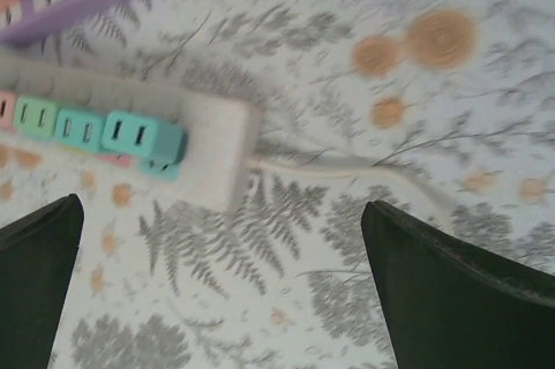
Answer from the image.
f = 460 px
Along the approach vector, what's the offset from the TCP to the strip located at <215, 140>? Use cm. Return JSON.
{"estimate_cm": 12.6}

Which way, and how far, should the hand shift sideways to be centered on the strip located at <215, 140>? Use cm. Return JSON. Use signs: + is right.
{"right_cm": -0.7}

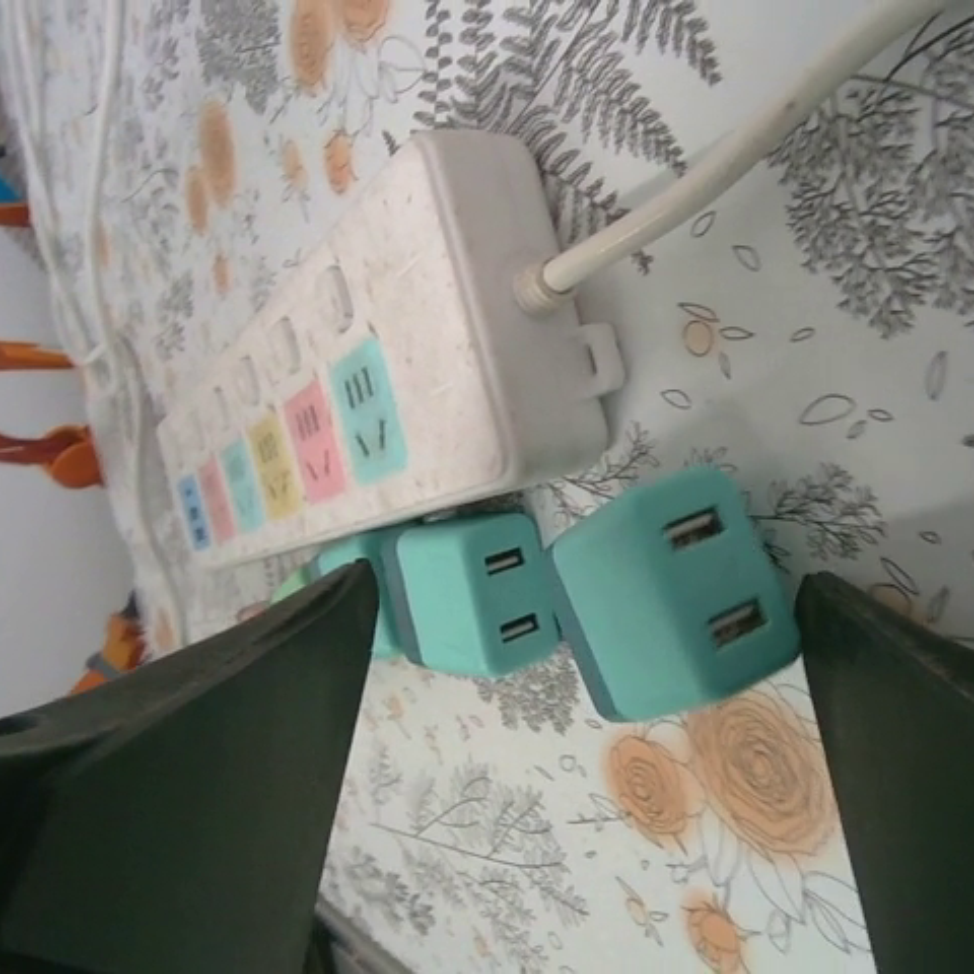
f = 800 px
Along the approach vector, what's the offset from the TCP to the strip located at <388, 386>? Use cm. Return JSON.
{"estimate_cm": 6.4}

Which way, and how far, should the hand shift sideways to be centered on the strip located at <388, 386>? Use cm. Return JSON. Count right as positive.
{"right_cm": -5.0}

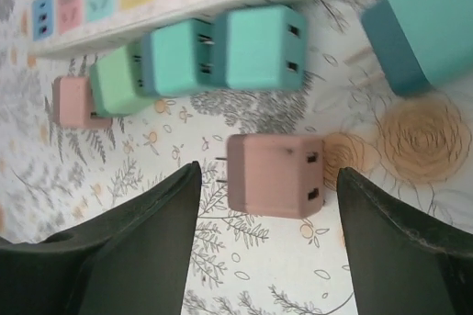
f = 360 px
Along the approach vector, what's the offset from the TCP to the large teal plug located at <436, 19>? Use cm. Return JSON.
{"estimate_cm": 3.3}

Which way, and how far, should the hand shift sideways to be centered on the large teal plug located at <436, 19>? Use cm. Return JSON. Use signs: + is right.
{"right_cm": 6.1}

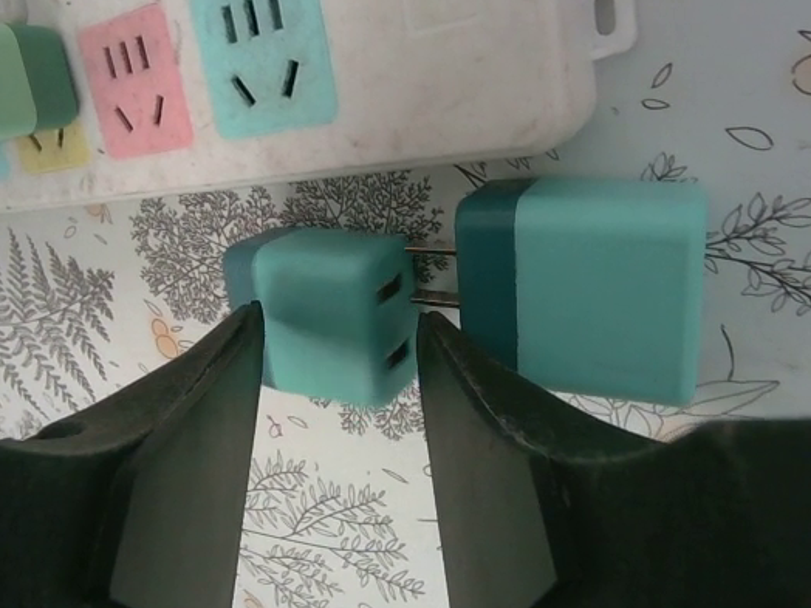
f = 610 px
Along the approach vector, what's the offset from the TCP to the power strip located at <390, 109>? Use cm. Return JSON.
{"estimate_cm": 1.4}

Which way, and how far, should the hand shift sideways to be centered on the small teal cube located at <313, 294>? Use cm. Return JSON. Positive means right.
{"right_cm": -0.6}

